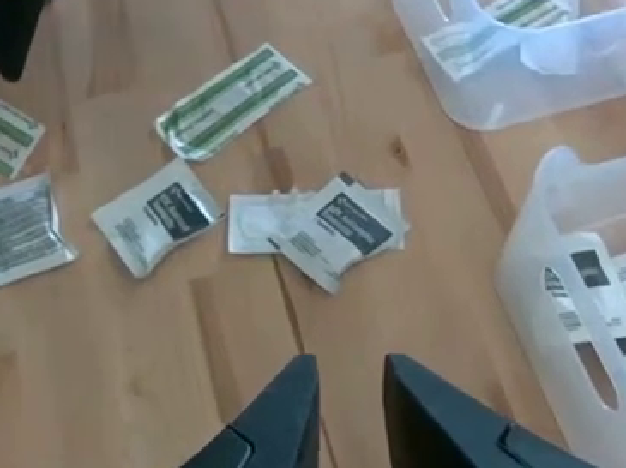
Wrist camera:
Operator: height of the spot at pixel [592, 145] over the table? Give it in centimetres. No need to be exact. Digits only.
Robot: 0
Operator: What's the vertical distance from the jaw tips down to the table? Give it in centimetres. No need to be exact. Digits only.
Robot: 15
